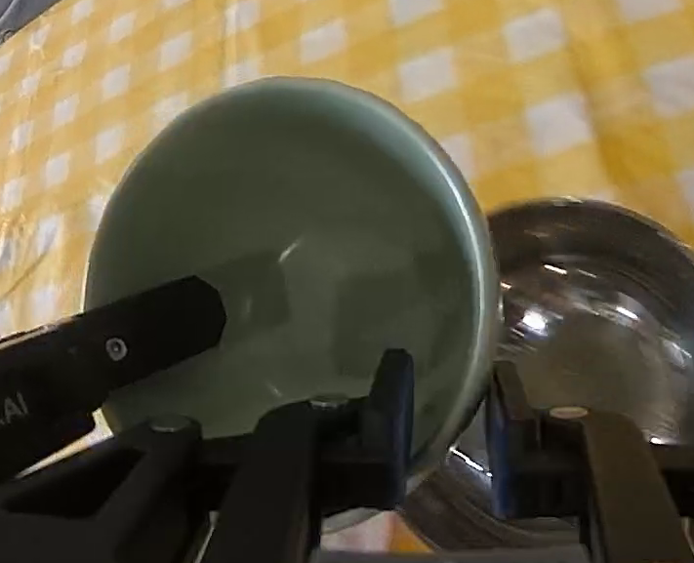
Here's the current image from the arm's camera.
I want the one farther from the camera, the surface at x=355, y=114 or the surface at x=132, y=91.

the surface at x=132, y=91

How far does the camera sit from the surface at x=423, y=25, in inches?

16.1 in

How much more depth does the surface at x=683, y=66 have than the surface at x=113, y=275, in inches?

6.1 in

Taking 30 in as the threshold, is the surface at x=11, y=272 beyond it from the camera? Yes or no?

no

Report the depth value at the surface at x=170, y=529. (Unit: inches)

3.1 in

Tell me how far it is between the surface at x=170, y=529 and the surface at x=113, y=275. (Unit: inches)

3.9 in

